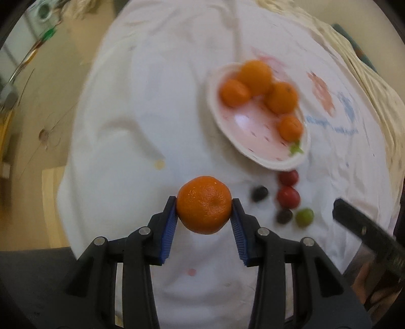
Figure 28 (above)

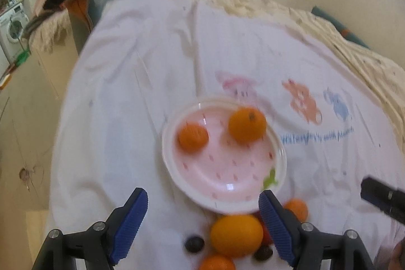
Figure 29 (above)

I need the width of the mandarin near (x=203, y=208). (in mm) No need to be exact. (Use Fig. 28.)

39 millimetres

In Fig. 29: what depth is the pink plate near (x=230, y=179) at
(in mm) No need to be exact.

254 millimetres

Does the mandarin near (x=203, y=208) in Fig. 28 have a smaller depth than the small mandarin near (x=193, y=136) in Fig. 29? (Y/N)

Y

